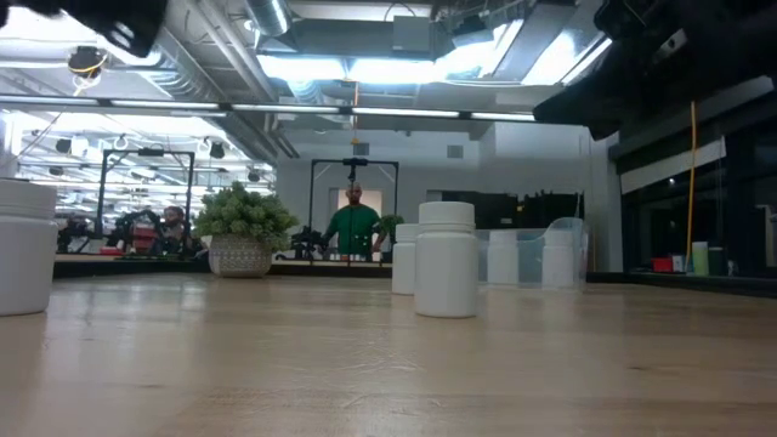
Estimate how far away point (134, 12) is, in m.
0.329
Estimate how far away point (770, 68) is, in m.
0.318
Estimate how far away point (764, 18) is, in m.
0.306
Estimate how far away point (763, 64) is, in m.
0.313
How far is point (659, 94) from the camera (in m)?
0.310
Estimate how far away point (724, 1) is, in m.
0.326
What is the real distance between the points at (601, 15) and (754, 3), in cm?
12.1
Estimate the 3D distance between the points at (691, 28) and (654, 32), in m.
0.072
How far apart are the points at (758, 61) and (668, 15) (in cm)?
9.7
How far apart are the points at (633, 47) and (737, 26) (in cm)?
7.0
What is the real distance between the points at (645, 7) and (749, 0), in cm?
9.7
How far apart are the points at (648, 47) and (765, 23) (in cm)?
9.0
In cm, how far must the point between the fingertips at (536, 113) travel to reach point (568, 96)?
2.9
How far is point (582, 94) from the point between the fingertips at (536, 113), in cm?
3.8
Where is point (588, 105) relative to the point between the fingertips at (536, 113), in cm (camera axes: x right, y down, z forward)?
3.6, -0.2, -2.1
